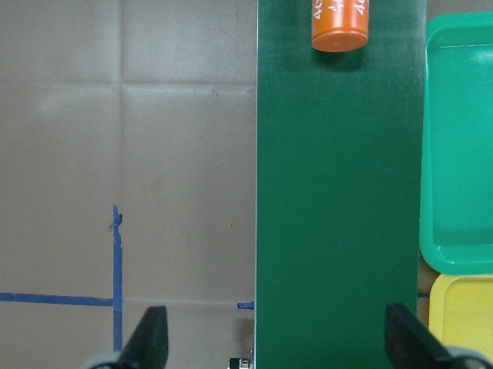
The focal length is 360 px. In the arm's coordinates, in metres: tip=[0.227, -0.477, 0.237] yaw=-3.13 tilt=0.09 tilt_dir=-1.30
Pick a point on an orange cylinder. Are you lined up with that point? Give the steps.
Orange cylinder: pixel (340, 21)
Going straight down, the gripper lands at: (266, 247)
Gap right in the picture: about 0.058 m
Gap up in the picture: about 0.182 m
Picture right, in the arm's axes = (cos(yaw), sin(yaw)) = (cos(-3.13), sin(-3.13)) = (-1.000, -0.012)
Picture up, in the arm's axes = (-sin(yaw), cos(yaw)) = (0.012, -1.000)
Move = gap right * picture right + gap up * picture up = 0.058 * (-1.000, -0.012) + 0.182 * (0.012, -1.000) = (-0.056, -0.183) m
Target = tip + move = (0.227, -0.477) + (-0.056, -0.183) = (0.171, -0.660) m
Distance to move = sqrt((-0.056)^2 + (-0.183)^2) = 0.191 m
Lined up (within 0.02 m)? 0.191 >= 0.02, so no
